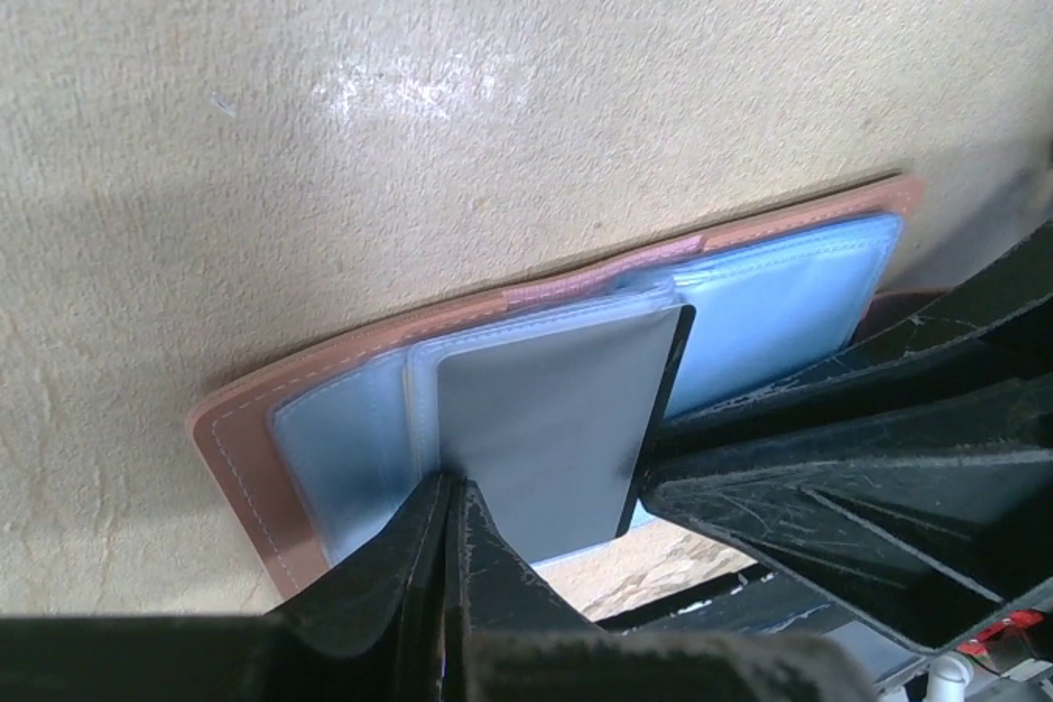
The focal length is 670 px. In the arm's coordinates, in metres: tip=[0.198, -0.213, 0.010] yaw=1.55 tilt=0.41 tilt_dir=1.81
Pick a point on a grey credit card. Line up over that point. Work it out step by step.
Grey credit card: pixel (547, 428)
Spot straight below the gripper: (438, 466)
Offset right in the picture ≈ 0.023 m
Offset up in the picture ≈ 0.010 m
Picture right, in the arm's axes = (cos(yaw), sin(yaw)) = (cos(1.55), sin(1.55)) = (0.021, 1.000)
Picture up, in the arm's axes = (-sin(yaw), cos(yaw)) = (-1.000, 0.021)
Move = offset right × picture right + offset up × picture up = 0.023 × (0.021, 1.000) + 0.010 × (-1.000, 0.021) = (-0.010, 0.023) m
Goal = tip + move = (0.198, -0.213) + (-0.010, 0.023) = (0.188, -0.190) m
Distance to move = √((-0.010)² + 0.023²) = 0.025 m
Lined up to begin with (within 0.02 m)? 0.025 ≥ 0.02, so no
